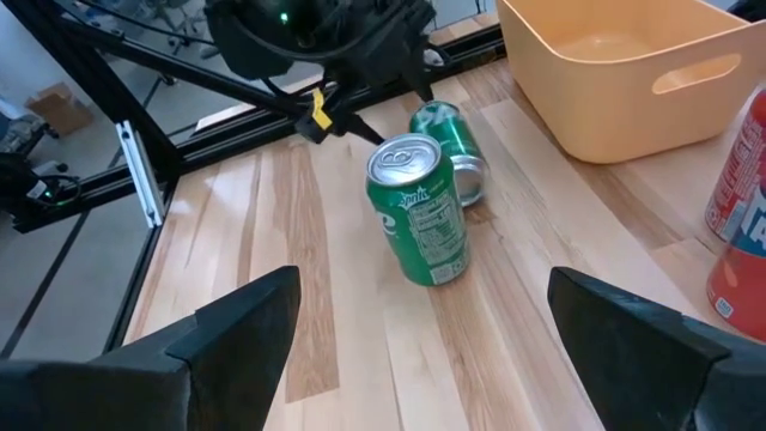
Seen from the wrist camera, is moving the green can at (x=411, y=177) toward the red soda can at (x=737, y=275) a move to the right or to the left?
A) right
B) left
-> A) right
The green can at (x=411, y=177) doesn't move. Which way, right or left, does the orange bin at (x=637, y=71) need to travel in the image to reach it?
A) left
B) right
-> A) left
Up or down: which image direction moves the gripper toward the orange bin at (x=637, y=71)?
A) up
B) down
-> A) up
Is a 30cm forward movement of the gripper going to overshoot the red soda can at (x=737, y=275) with the fingertips?
A) Yes
B) No
-> A) Yes
After a forward step of 21cm, would the gripper's fingertips sit beyond the green can at (x=411, y=177)?
A) Yes
B) No
-> A) Yes
